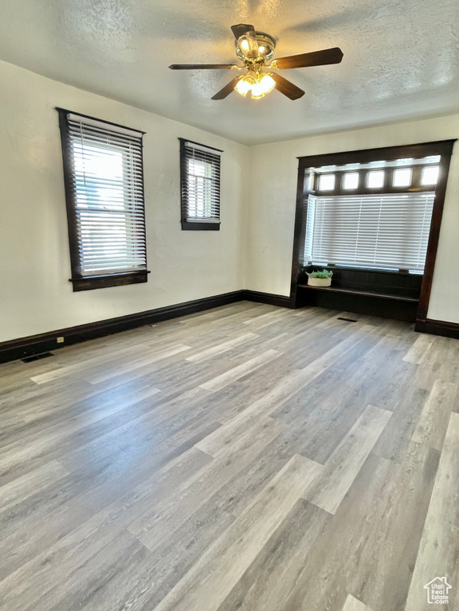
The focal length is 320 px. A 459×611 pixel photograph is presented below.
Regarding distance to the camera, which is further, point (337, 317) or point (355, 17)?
point (337, 317)

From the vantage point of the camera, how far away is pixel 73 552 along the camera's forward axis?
4.45ft

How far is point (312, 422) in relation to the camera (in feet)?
7.55

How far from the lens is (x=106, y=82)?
3186mm

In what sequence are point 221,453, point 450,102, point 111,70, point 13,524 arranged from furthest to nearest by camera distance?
point 450,102
point 111,70
point 221,453
point 13,524

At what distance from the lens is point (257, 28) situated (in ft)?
7.50

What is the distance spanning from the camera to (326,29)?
7.47ft

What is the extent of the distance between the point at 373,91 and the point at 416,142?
1394 millimetres

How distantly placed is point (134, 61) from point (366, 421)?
11.3 feet

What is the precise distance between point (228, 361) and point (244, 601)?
7.21ft

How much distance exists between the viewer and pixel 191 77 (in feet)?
9.87

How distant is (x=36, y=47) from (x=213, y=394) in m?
3.13

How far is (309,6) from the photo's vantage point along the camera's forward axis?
2.04m

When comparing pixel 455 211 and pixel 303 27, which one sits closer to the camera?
pixel 303 27

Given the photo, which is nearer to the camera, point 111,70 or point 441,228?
point 111,70

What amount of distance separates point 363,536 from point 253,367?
1.82 metres

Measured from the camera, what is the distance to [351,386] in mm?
2846

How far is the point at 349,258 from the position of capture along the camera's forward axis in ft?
17.7

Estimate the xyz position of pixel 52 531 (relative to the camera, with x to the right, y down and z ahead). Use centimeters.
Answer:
(-79, 101, 145)

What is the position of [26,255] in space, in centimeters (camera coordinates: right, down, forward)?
(-203, -50, 324)

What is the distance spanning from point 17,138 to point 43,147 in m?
0.22

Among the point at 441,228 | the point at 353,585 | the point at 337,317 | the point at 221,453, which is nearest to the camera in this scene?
the point at 353,585

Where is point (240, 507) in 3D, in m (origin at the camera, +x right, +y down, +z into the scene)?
(0.05, 0.99, 1.60)
